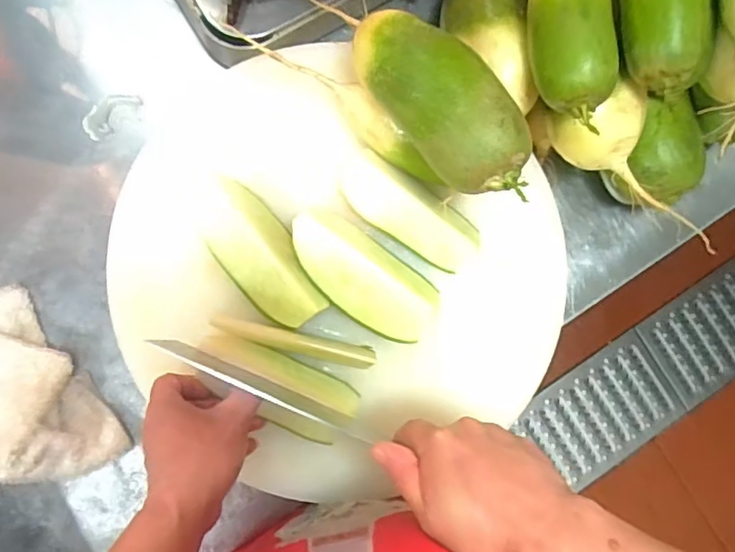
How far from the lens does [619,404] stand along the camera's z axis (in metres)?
1.425

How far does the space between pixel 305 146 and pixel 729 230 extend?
4.492ft

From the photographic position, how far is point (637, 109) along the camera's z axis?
486mm

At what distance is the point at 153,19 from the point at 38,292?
30.0cm

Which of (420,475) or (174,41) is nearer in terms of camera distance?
(420,475)

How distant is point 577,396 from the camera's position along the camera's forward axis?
1.408 m

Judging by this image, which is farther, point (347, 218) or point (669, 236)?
point (669, 236)

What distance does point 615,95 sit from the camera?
486mm

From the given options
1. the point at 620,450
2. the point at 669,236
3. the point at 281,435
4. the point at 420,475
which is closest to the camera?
the point at 420,475

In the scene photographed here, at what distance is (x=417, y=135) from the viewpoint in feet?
1.438

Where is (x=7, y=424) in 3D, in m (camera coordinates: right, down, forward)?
(-0.297, 0.122, 0.476)

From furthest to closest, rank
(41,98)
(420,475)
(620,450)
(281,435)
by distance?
(620,450) > (41,98) > (281,435) > (420,475)

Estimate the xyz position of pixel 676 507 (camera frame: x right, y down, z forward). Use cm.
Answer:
(72.4, 54.2, 135.0)

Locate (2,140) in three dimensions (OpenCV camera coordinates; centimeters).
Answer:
(-35.1, -13.0, 55.5)

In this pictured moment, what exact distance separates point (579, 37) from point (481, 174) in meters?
0.125

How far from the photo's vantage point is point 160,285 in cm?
52.1

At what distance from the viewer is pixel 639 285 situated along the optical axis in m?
1.454

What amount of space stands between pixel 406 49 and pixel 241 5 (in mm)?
203

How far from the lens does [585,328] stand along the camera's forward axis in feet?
4.695

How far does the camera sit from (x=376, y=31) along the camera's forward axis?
43.6 cm

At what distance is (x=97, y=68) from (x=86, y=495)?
0.410 m

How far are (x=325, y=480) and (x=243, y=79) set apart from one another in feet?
1.342
